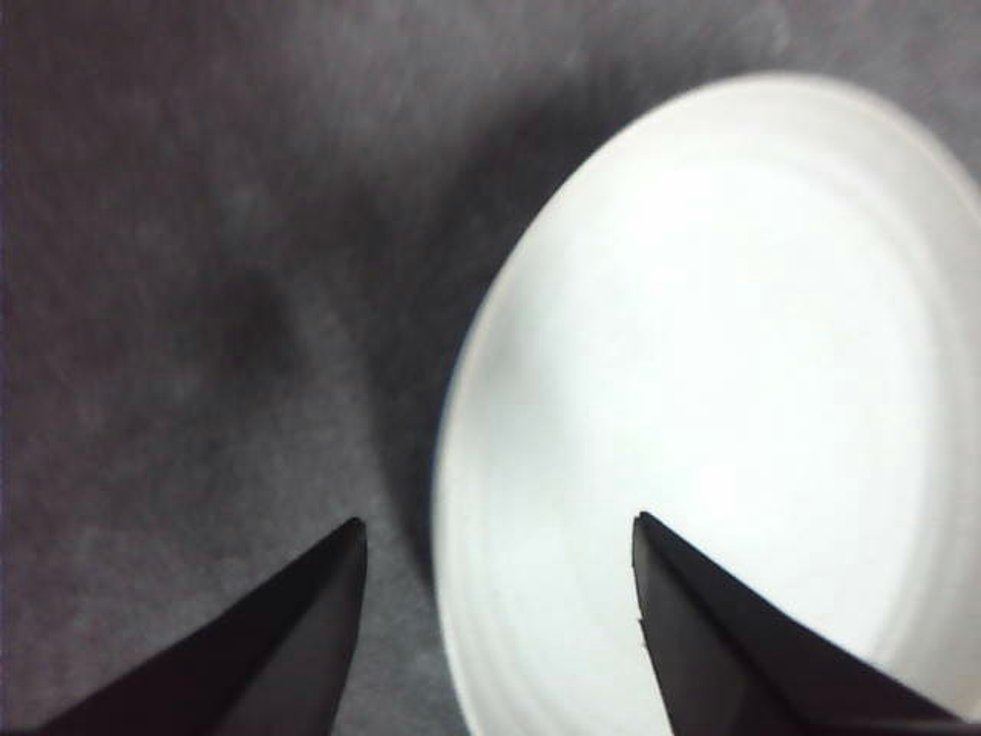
(1) Which way is the white plate seen at (724,341) from the gripper, left or right?
a. right
b. left
Solution: a
(2) If the hand keeps moving straight where it points, how far until the fingertips are level with the white plate seen at (724,341)?
a. 8.6 cm
b. 4.2 cm
Solution: a
(3) vertical offset of the white plate seen at (724,341) from the tool axis in the end effector's frame in cm?
Solution: up: 0.8 cm
